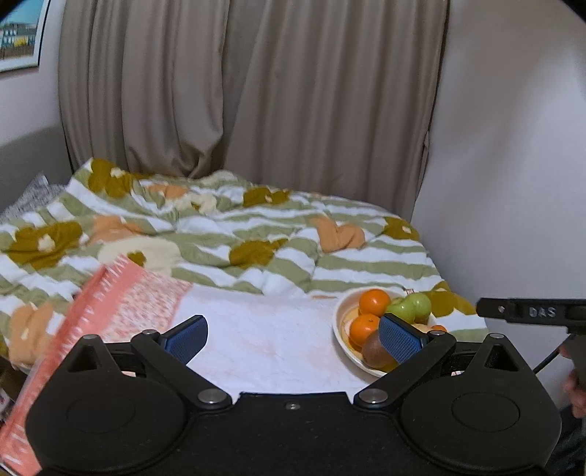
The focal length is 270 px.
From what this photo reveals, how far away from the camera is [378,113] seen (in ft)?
4.282

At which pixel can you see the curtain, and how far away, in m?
(256, 95), 1.209 m

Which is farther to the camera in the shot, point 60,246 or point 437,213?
point 437,213

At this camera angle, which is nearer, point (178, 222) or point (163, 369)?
point (163, 369)

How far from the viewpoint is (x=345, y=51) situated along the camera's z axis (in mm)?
1074

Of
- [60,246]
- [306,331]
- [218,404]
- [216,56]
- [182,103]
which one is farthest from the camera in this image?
[182,103]

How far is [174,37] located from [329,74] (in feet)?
2.680

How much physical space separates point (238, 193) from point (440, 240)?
988 mm

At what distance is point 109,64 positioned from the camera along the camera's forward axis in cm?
94.7

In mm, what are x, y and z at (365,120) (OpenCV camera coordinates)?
(387, -719, 1298)

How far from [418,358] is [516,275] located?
0.944 metres

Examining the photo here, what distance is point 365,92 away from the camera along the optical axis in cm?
120.3

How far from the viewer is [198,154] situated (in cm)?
129.6

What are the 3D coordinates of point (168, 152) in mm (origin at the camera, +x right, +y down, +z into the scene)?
(-667, -553, 1283)

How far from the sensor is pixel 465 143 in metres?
0.973

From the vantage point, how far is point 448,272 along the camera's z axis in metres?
1.109

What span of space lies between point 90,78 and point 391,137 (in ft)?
5.773

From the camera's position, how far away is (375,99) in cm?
123.6

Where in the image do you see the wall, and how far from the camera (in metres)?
(513, 147), 0.688 metres
